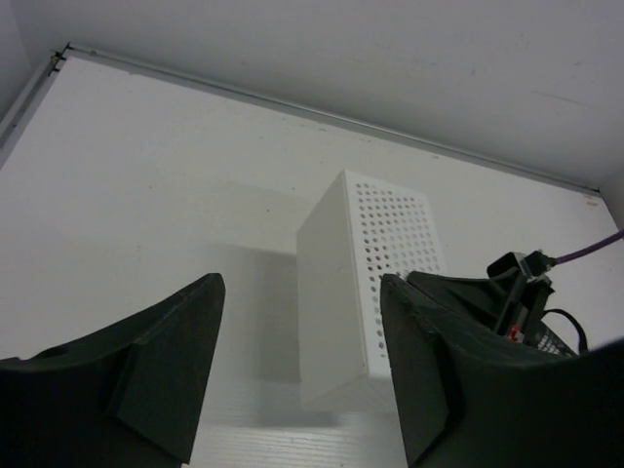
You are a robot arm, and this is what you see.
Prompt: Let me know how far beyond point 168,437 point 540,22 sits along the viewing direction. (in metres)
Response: 0.512

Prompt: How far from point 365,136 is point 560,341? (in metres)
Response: 0.485

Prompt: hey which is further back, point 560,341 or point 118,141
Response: point 118,141

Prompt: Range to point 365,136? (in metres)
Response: 0.700

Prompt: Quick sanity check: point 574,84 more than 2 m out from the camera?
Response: no

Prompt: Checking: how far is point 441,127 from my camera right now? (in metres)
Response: 0.780

